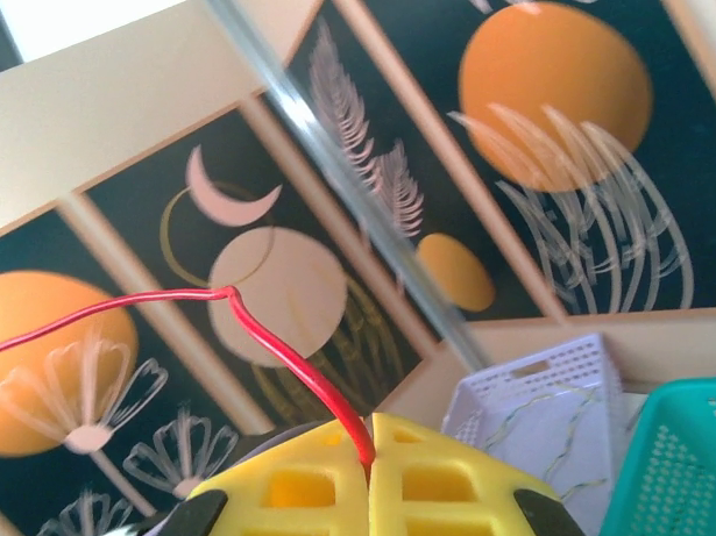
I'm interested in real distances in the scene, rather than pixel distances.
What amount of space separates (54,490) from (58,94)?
59.8cm

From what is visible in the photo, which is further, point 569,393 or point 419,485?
point 569,393

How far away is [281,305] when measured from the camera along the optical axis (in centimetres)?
83.4

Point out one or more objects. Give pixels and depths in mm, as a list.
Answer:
- lilac basket (533, 378): 758 mm

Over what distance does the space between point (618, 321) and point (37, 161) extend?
2.929ft

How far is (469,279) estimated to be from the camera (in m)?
0.849

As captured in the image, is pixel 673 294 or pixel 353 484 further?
pixel 673 294

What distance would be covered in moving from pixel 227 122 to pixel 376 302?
0.438 m

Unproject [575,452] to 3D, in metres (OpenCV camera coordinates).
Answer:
(0.297, 0.253, 0.620)

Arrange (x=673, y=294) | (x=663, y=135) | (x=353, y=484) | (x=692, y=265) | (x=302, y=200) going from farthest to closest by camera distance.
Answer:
(x=302, y=200) → (x=673, y=294) → (x=692, y=265) → (x=663, y=135) → (x=353, y=484)

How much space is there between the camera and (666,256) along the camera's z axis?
21.16 inches

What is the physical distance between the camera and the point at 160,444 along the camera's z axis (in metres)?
0.717

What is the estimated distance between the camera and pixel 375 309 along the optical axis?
911mm

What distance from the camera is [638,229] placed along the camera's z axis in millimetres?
542

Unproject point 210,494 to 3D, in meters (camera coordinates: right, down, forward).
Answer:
(-0.021, 0.031, 0.063)

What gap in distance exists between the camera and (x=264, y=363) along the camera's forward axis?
2.644ft

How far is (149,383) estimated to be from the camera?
2.373ft

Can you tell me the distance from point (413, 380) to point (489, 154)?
0.482 m
